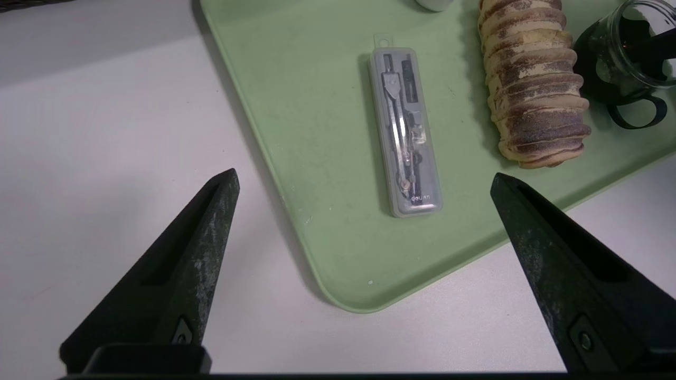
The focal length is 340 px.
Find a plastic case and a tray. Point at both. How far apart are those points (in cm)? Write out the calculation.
Plastic case: pixel (395, 77), depth: about 24.6 cm
Tray: pixel (294, 43), depth: about 24.9 cm
Difference in the image plane: about 7.8 cm
Depth difference = 24.9 - 24.6 = 0.3 cm
Distance = sqrt(difference in the image plane^2 + depth difference^2) = sqrt(7.8^2 + 0.3^2) = 7.8 cm
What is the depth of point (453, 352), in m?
0.237
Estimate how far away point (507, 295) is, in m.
0.252
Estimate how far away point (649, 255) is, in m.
0.285
